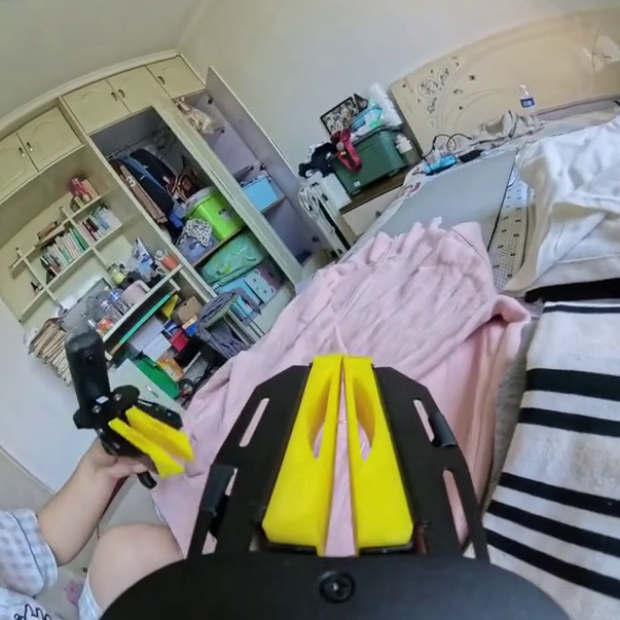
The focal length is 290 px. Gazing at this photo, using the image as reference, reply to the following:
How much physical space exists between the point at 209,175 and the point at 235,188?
27.3 cm

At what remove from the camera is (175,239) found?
2.524 m

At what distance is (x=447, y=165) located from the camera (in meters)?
1.463

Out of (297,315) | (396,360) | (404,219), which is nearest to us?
(396,360)

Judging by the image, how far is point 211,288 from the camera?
2.612m

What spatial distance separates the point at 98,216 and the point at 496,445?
3.272 meters

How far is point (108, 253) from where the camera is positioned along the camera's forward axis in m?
2.498

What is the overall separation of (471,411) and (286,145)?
3042 mm

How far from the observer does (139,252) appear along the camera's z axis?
2.506 metres

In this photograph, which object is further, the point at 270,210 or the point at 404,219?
the point at 270,210

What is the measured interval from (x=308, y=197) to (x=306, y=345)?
2037 mm

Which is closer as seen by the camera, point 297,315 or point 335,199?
point 297,315

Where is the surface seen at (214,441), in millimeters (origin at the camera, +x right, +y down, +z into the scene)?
(-159, 203, 423)

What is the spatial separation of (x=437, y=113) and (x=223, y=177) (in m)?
1.819

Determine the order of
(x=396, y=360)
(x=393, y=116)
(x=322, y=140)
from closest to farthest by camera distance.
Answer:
(x=396, y=360), (x=393, y=116), (x=322, y=140)

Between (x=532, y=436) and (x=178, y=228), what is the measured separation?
2.823 m

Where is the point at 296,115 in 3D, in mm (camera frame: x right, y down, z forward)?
(-162, -1802, 2443)

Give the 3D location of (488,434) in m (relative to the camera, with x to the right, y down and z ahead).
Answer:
(0.134, 0.089, 0.177)

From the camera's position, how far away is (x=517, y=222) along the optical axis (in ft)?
1.595

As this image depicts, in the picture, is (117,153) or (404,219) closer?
(404,219)

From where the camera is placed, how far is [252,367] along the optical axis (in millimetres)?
566

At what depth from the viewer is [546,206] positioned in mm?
294

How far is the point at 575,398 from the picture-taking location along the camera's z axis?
118 millimetres
